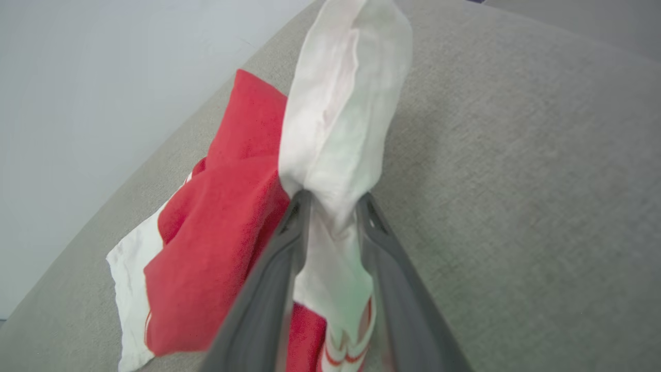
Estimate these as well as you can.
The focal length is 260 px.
Relative to the camera, the surface at [177, 138] sits at a depth of 0.330 m.
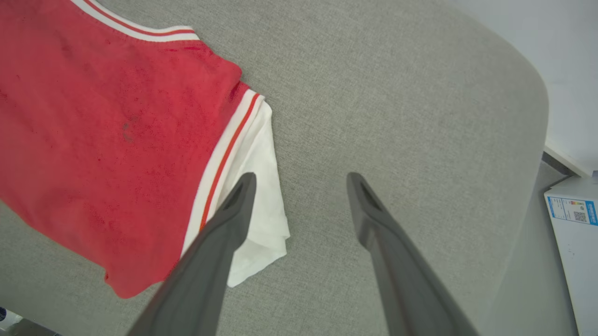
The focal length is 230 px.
Relative to the camera, the surface at [53, 26] sits at a depth of 0.186 m.
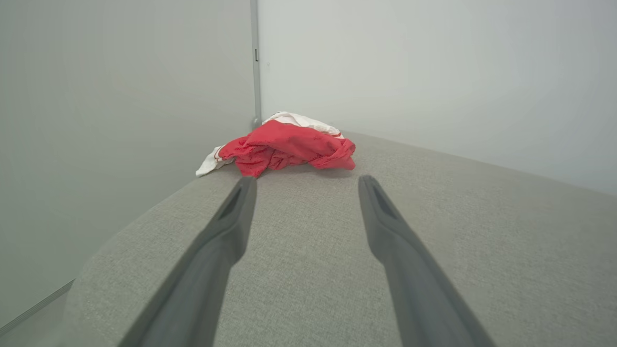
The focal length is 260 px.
Relative to the camera, the surface at [119, 268] sits at a depth of 0.266 m.
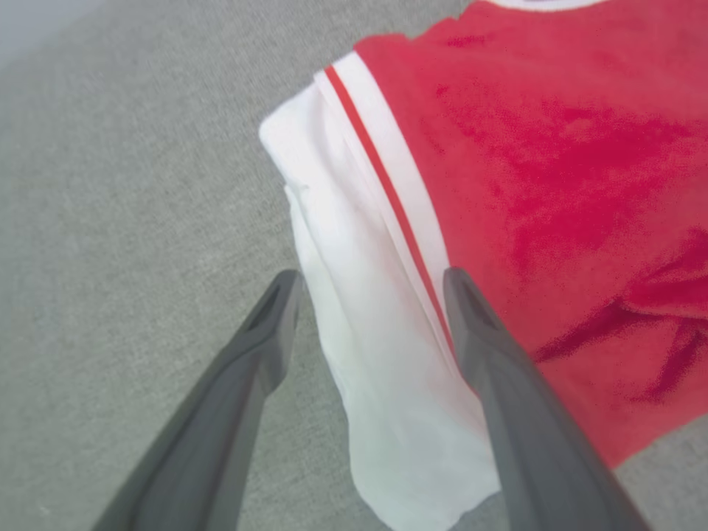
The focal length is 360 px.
Relative to the camera, the surface at [412, 96] sits at a depth of 0.128 m.
